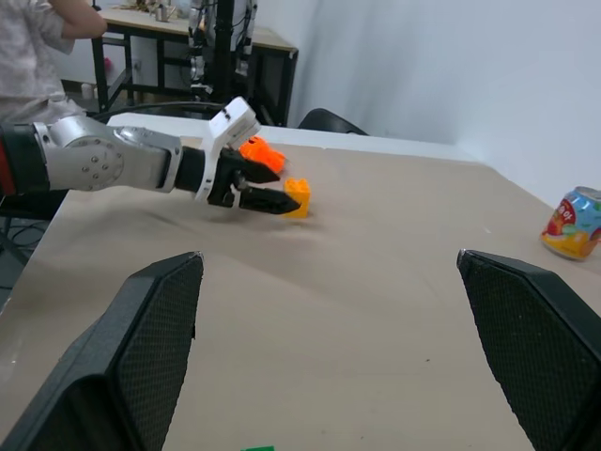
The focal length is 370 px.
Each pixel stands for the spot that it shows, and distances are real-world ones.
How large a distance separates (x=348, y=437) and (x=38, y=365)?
0.697 feet

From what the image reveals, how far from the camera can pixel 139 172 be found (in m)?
0.364

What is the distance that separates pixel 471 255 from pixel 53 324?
0.299 metres

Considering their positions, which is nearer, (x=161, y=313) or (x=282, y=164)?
(x=161, y=313)

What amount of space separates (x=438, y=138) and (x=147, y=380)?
971 mm

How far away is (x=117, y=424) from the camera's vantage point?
59 millimetres

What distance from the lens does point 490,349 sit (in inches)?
3.40

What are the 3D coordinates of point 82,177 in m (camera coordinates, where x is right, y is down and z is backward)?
(-0.190, -0.044, -0.328)

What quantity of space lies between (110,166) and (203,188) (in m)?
0.092

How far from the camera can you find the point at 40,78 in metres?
0.907

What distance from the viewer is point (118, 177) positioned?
0.353 m

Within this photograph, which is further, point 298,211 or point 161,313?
point 298,211

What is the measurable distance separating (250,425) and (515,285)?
209 mm

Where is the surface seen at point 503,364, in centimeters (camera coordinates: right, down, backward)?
(4.6, 3.0, -8.1)

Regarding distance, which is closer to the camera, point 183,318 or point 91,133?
point 183,318

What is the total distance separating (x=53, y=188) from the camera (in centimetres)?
32.2

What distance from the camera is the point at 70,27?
3.099 ft

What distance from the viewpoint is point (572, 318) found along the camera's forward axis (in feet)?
0.210

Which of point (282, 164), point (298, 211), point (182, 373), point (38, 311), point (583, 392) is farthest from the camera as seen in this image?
point (282, 164)

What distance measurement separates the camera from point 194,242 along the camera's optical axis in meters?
0.388

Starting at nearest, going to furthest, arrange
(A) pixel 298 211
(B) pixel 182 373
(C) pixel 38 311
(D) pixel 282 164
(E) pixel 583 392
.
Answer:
1. (E) pixel 583 392
2. (B) pixel 182 373
3. (C) pixel 38 311
4. (A) pixel 298 211
5. (D) pixel 282 164

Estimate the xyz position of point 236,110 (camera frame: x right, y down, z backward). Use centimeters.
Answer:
(-6.2, -12.0, -38.5)

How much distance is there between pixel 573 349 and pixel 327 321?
0.894 feet
